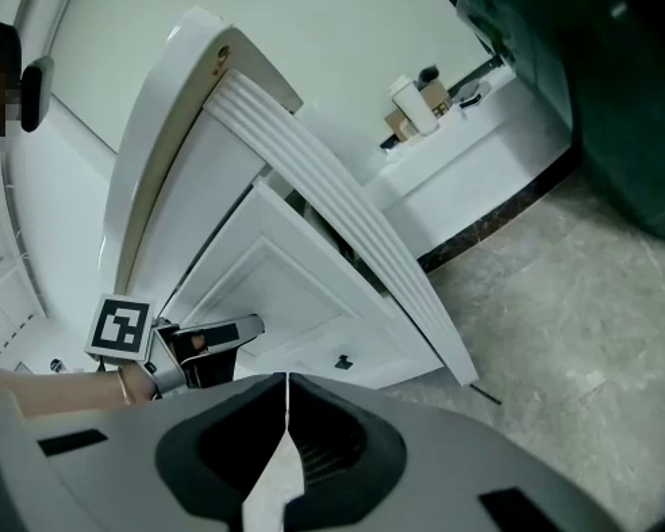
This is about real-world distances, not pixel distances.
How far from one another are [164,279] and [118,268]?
0.077 metres

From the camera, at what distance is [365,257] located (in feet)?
0.799

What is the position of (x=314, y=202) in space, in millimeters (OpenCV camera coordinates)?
(-18, -66, 207)

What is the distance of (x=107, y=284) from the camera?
0.738 ft

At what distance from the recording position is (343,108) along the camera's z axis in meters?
0.656

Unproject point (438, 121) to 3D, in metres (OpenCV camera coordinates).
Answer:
(0.362, -0.466, 0.577)

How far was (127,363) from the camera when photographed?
118 mm

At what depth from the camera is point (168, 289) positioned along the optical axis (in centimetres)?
27.5

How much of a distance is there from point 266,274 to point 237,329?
7.4 centimetres

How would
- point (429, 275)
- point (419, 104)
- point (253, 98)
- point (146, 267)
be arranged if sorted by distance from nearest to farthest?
point (253, 98) < point (146, 267) < point (419, 104) < point (429, 275)

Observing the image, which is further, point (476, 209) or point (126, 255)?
point (476, 209)

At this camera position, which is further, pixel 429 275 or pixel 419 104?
pixel 429 275

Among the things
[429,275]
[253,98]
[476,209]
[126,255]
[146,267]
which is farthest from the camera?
[429,275]

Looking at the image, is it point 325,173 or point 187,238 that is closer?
point 325,173

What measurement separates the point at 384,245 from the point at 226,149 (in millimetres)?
199

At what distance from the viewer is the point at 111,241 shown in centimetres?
17.9

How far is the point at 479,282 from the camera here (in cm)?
61.2

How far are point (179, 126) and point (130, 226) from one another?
142 millimetres

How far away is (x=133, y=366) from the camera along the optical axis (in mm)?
119

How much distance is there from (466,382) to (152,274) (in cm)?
71.4

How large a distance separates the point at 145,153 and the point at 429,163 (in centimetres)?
66.7

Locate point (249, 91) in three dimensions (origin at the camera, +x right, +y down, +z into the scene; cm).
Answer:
(-6.8, -16.1, 14.4)

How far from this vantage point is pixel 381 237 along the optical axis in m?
0.231
